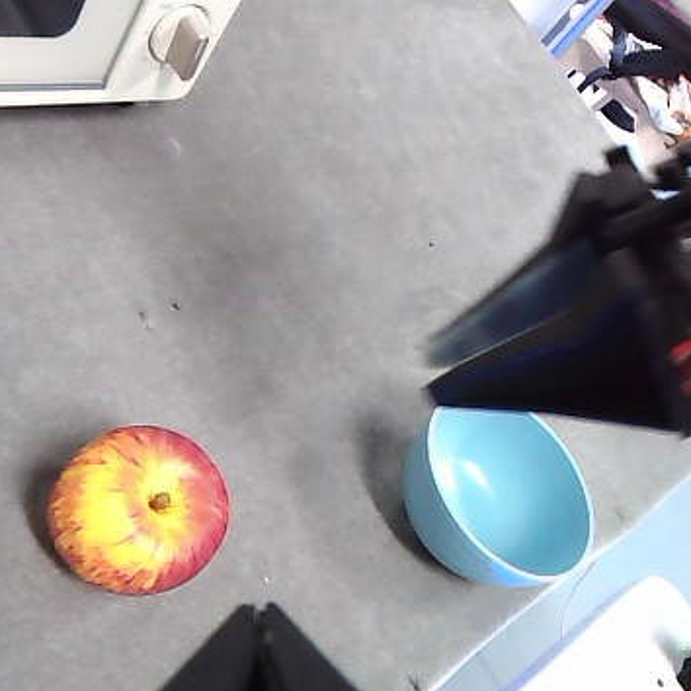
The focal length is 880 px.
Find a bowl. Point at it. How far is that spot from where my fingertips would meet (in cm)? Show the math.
Where the fingertips would meet: at (263, 667), depth: about 12.3 cm
Bowl: at (500, 496), depth: about 56.2 cm
Forward = object depth - fingertip depth = 56.2 - 12.3 = 43.9 cm
Right of the fingertips: about 15.4 cm
Down from the fingertips: about -0.3 cm
Straight-line distance = sqrt(forward^2 + right^2 + down^2) = sqrt(43.9^2 + 15.4^2 + (-0.3)^2) = 46.5 cm
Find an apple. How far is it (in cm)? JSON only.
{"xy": [139, 508], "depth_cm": 37.7}
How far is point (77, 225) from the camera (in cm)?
49.9
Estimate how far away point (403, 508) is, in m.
0.528
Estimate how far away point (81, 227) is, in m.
0.499
